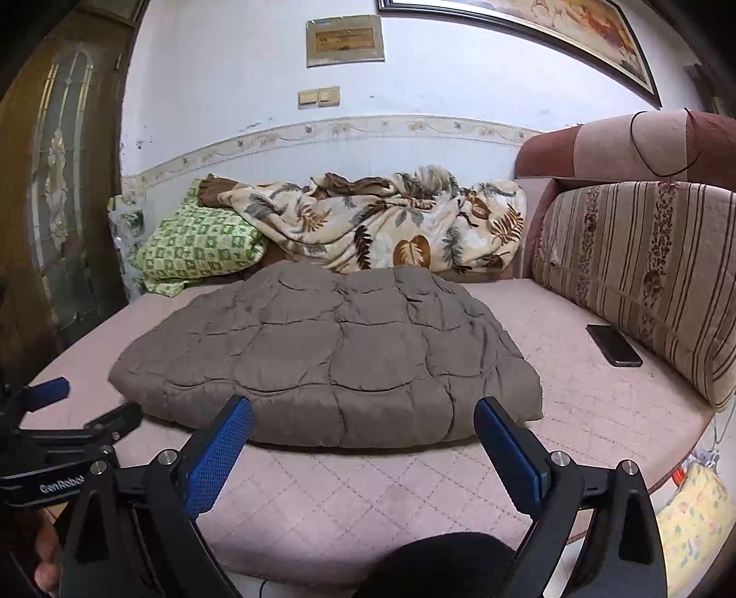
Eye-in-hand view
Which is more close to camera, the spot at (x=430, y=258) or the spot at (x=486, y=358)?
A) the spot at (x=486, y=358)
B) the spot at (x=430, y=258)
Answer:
A
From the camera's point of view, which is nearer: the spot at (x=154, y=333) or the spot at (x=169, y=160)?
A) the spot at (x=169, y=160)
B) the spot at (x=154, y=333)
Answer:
B
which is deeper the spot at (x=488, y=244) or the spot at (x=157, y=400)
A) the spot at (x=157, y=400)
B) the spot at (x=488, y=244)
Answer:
B
